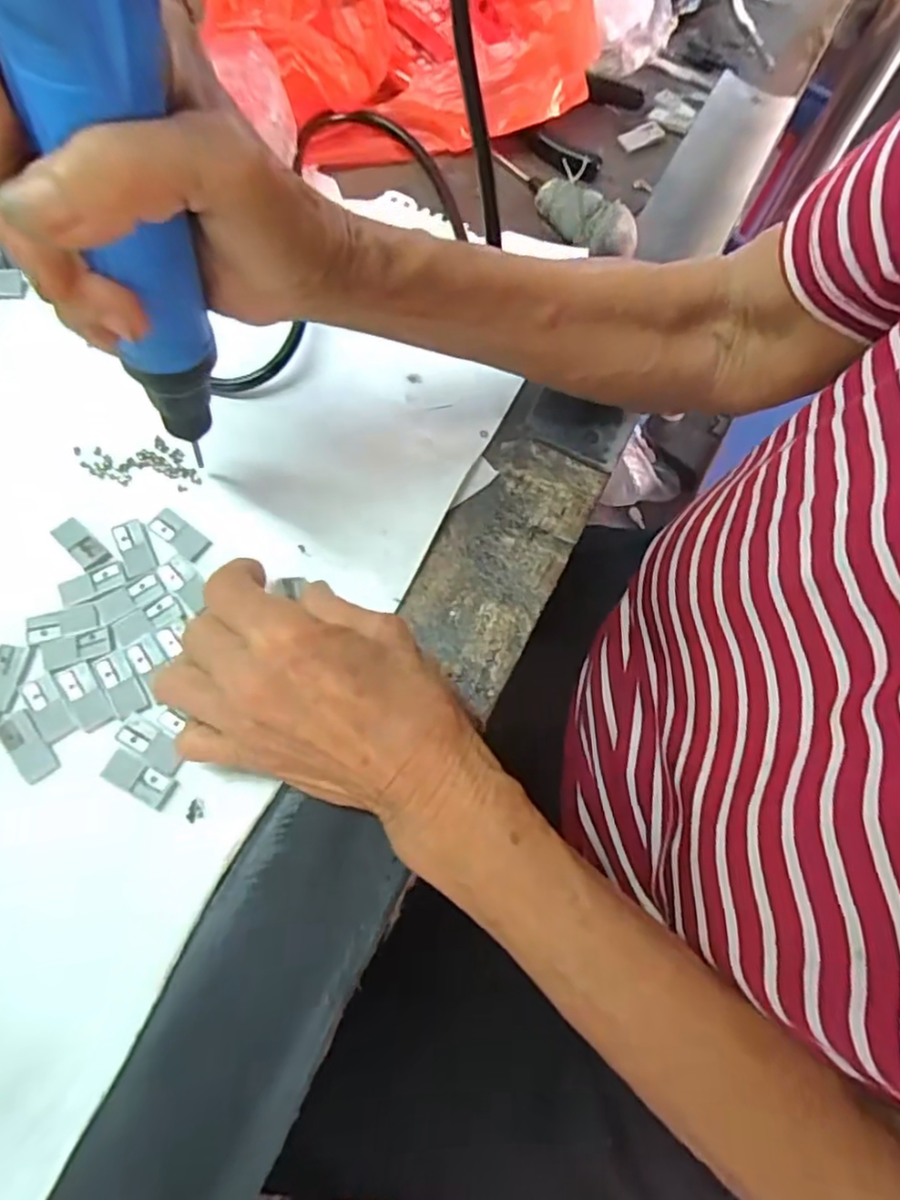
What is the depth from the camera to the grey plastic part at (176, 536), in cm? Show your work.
Opposite edges: (156, 515), (202, 555)
True size parallel to the image plane ≈ 2.8 cm
Apparent size = sqrt((202 - 156)^2 + (555 - 515)^2) = 61 px
Focal length ≈ 640 px
Depth = focal length * true size / apparent size = 640 * 2.8 / 61 = 29.4 cm
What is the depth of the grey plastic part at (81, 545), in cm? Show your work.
Opposite edges: (61, 523), (101, 565)
True size parallel to the image plane ≈ 2.6 cm
Apparent size = sqrt((101 - 61)^2 + (565 - 523)^2) = 58 px
Depth = focal length * true size / apparent size = 640 * 2.6 / 58 = 28.7 cm
